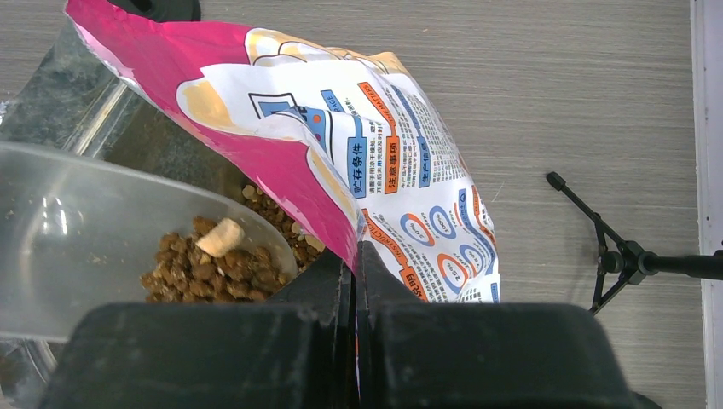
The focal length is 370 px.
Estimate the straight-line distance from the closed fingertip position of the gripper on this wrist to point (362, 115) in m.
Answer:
0.067

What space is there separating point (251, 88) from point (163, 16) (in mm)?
375

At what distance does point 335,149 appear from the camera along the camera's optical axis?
0.163 m

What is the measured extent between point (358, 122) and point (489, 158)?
29.9 centimetres

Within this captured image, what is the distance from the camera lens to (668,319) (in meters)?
0.417

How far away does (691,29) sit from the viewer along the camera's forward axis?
0.454 metres

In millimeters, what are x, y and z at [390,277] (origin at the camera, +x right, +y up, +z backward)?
(7, -20, -103)

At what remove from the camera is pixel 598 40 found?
450mm

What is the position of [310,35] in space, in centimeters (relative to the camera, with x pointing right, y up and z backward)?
(-6.4, 20.6, -44.3)

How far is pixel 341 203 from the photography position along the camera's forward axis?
0.130 m

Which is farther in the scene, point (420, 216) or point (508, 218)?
point (508, 218)

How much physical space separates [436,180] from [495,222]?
9.88 inches

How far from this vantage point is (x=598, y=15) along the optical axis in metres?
0.454

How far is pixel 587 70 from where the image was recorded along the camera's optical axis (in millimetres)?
446

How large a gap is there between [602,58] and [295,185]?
0.487 metres

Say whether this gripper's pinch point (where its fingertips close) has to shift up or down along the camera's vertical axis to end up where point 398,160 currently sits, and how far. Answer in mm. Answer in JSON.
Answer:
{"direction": "up", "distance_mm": 39}

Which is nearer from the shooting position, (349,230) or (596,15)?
(349,230)

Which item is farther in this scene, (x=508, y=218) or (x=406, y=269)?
(x=508, y=218)

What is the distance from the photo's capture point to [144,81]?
0.117 metres

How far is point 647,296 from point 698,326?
2.58 inches

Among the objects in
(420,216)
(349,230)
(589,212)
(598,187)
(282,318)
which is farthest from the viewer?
(598,187)

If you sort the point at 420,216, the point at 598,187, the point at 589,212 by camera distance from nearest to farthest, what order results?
1. the point at 420,216
2. the point at 589,212
3. the point at 598,187

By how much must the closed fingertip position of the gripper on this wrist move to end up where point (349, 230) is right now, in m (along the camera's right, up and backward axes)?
(-0.001, 0.009, 0.027)

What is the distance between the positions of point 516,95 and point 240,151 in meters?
0.409

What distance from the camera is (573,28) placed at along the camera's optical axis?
17.76 inches

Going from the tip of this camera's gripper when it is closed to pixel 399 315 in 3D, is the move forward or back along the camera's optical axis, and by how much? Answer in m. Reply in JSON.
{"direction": "back", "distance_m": 0.113}

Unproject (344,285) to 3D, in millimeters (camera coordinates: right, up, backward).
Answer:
(-5, -21, -97)
